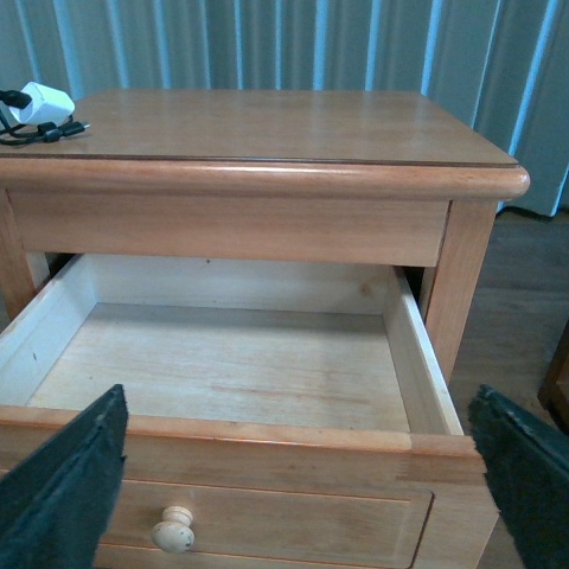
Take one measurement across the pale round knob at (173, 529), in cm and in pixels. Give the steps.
Real size ≈ 2.3 cm
Edge pixels: (153, 529), (191, 529)
Size in pixels = 191 - 153 = 38 px
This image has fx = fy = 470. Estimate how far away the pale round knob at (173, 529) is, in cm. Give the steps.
Depth = focal length · real size / size in pixels = 470 · 2.3 / 38 = 28.4 cm
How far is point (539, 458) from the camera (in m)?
0.080
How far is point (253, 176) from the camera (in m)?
0.369
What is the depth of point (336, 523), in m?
0.280
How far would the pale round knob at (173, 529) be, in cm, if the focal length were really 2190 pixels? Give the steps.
Depth = focal length · real size / size in pixels = 2190 · 2.3 / 38 = 132.6 cm
